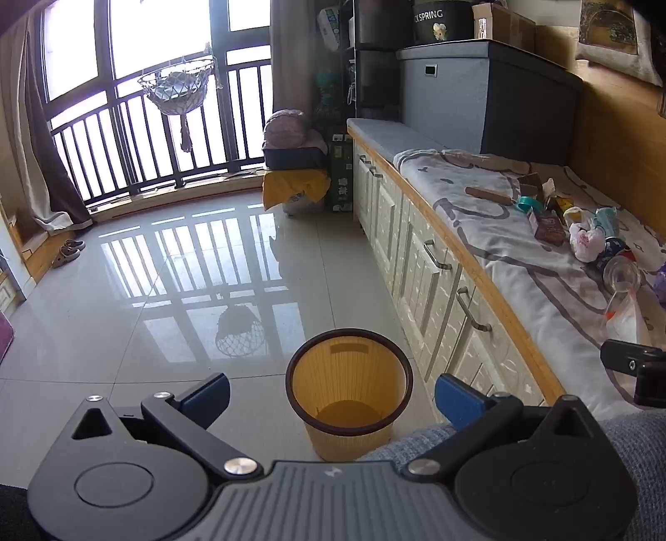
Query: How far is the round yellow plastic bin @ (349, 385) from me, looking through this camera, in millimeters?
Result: 756mm
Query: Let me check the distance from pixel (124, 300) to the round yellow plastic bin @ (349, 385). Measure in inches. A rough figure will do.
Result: 43in
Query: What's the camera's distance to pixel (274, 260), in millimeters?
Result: 1361mm
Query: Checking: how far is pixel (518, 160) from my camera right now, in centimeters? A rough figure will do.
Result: 69cm
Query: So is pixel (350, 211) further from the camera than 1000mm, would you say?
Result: Yes
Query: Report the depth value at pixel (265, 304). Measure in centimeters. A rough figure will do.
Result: 115cm
